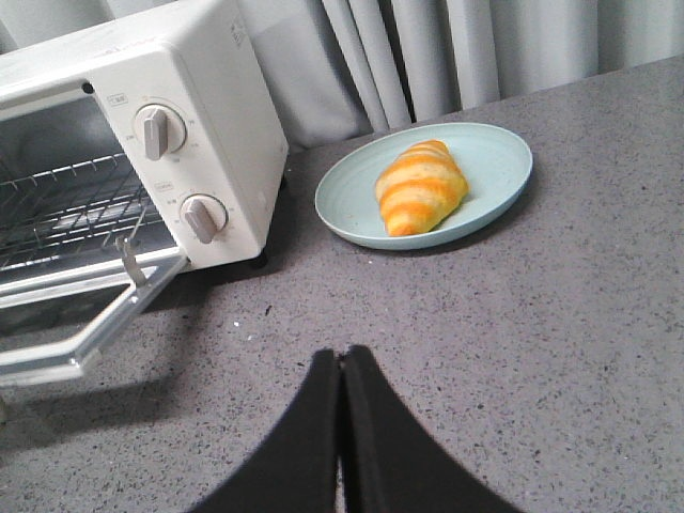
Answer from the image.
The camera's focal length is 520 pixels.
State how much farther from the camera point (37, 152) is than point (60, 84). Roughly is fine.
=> 10 in
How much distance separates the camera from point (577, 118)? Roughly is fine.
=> 21 in
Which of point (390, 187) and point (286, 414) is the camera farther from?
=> point (390, 187)
